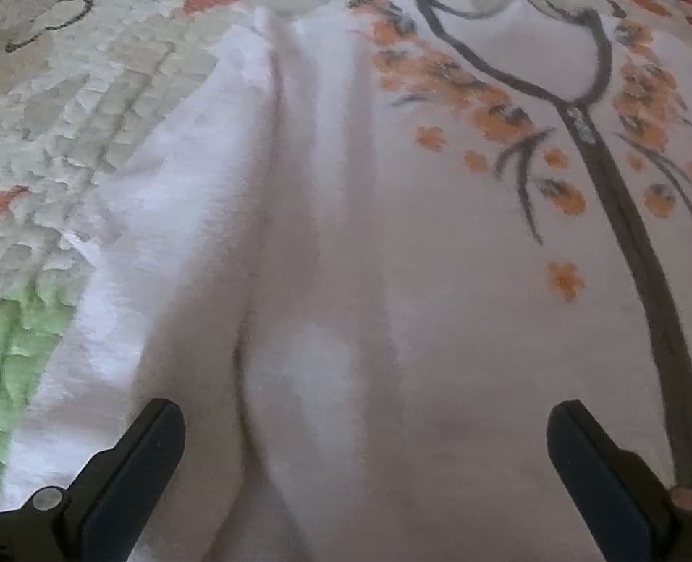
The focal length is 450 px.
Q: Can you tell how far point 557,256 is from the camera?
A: 171 mm
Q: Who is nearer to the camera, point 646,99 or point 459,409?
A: Point 459,409
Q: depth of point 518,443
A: 130 mm
